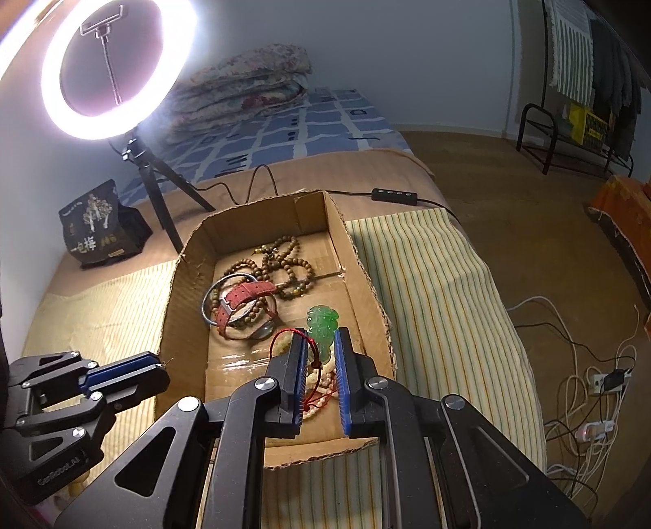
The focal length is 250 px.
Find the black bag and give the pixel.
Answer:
(97, 227)

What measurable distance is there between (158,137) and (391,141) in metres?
1.072

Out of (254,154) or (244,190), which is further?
(254,154)

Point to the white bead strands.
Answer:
[321, 400]

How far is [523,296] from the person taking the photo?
1.790 ft

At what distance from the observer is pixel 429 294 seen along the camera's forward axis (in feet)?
0.783

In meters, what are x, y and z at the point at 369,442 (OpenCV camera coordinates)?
(0.027, 0.095, 0.114)

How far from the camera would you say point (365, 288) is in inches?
7.65

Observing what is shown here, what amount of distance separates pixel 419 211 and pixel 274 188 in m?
0.254

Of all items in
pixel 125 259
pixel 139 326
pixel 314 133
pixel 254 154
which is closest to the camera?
pixel 139 326

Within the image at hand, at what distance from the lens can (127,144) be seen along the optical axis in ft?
0.851

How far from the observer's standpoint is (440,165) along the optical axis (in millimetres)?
1052

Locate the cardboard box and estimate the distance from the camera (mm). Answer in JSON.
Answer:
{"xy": [185, 309], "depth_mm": 226}

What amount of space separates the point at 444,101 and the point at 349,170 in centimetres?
142.4

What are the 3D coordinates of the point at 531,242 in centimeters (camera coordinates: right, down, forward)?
(76.8, -10.4, 66.9)

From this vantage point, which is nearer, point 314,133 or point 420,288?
point 420,288

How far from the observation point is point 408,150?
50.8cm

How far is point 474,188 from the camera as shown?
2.980 feet

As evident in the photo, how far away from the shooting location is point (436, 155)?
113.0 cm

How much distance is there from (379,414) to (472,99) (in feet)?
6.261
